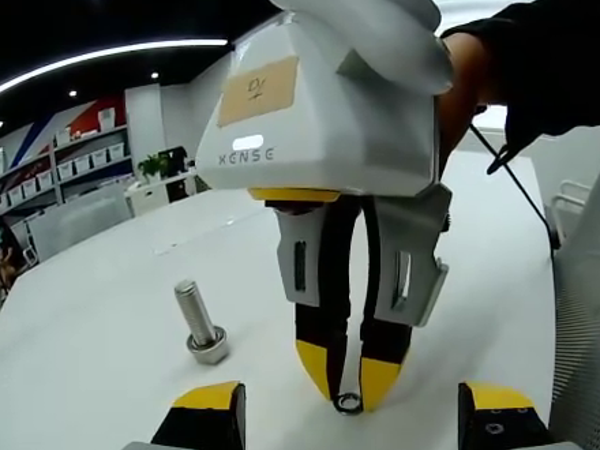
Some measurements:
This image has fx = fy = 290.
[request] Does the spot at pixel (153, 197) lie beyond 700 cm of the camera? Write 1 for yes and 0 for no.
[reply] 0
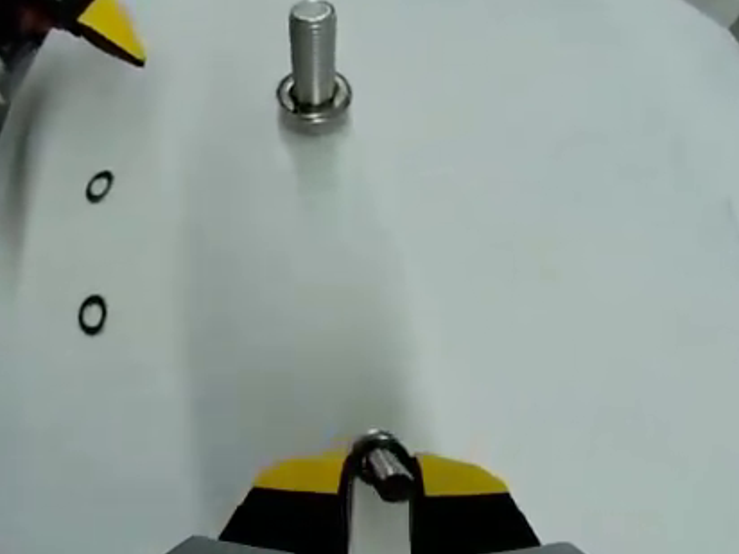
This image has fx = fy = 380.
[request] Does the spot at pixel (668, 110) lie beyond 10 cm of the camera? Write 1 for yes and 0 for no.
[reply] 1
